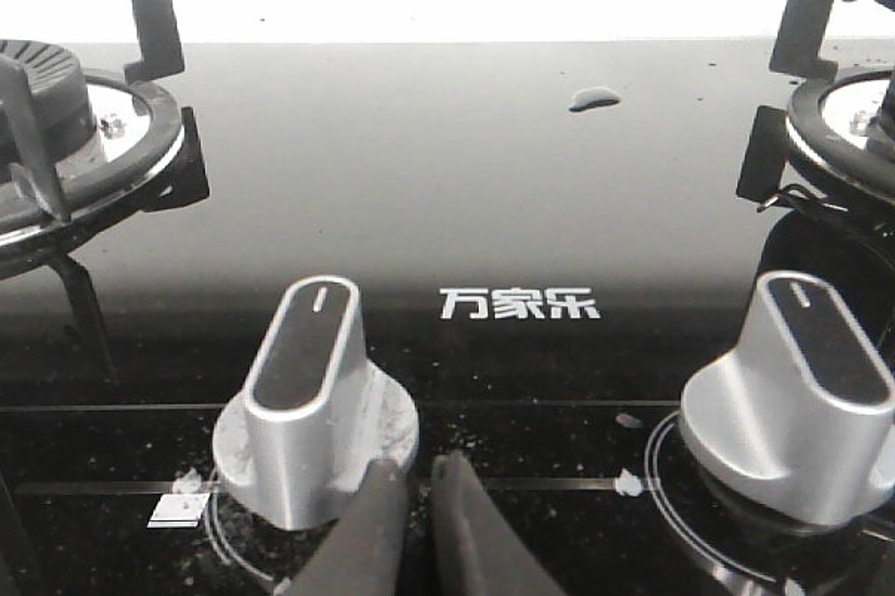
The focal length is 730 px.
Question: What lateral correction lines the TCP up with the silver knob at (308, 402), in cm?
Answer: left 1.8 centimetres

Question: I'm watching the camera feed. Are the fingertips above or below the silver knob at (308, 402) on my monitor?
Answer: below

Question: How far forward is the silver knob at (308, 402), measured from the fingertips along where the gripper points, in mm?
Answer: 14 millimetres

